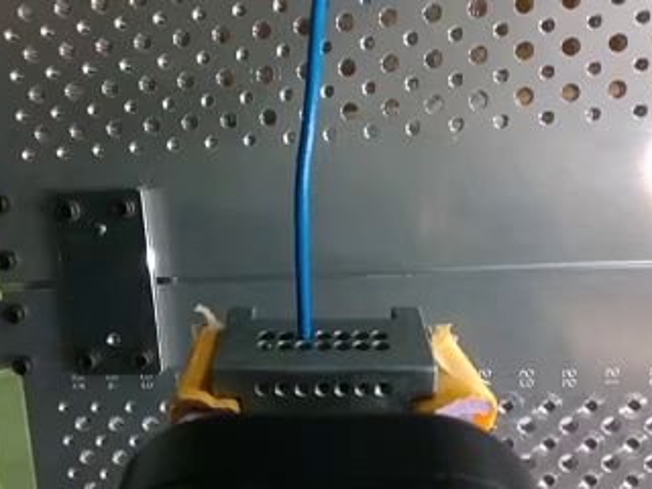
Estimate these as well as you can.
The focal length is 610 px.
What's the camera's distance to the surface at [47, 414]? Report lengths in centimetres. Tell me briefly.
The camera is separated from the surface at [47, 414] by 34.4 cm.
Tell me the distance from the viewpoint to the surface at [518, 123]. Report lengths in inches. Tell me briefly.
The estimated depth of the surface at [518, 123] from the camera is 11.3 in.
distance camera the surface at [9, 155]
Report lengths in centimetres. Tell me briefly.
The distance between the lens and the surface at [9, 155] is 32.3 cm.
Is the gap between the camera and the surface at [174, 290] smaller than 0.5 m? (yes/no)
yes
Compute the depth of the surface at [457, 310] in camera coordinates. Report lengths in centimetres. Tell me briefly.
The surface at [457, 310] sits 30.5 cm from the camera.
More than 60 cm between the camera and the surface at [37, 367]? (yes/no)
no
